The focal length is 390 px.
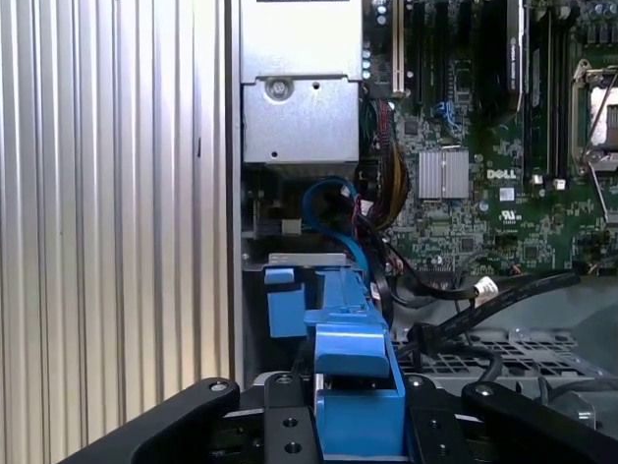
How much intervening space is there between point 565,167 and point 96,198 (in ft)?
1.43

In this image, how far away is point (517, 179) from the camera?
0.35 metres

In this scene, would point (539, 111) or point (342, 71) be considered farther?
point (539, 111)

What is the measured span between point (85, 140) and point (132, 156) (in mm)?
49

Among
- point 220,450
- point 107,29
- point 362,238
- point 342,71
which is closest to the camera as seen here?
point 220,450

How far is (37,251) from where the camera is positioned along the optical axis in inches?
15.25

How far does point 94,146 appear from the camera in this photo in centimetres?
38.2

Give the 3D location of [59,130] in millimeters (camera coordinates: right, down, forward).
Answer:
(-246, -100, 383)

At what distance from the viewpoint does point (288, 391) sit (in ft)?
0.35

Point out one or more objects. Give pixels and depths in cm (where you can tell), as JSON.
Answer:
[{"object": "blue caddy", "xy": [356, 384], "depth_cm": 10.9}, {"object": "blue wire", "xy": [326, 193]}]

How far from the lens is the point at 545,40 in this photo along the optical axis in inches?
12.89

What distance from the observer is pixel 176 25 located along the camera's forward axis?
1.241 ft

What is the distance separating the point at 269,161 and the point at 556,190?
0.916 feet

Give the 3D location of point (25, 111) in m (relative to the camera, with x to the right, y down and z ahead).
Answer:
(-0.281, -0.119, 0.384)

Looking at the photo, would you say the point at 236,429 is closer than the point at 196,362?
Yes

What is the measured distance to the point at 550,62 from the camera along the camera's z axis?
12.92 inches

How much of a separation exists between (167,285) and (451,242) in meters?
0.28

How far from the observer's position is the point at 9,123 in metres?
0.39
